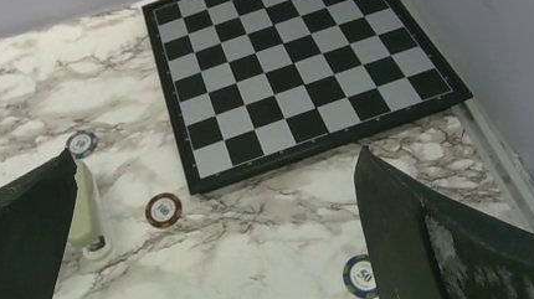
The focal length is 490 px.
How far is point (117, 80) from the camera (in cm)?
64.7
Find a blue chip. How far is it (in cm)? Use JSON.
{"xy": [359, 274], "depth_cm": 44.6}
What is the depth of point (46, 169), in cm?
13.1
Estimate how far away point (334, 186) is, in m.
0.503
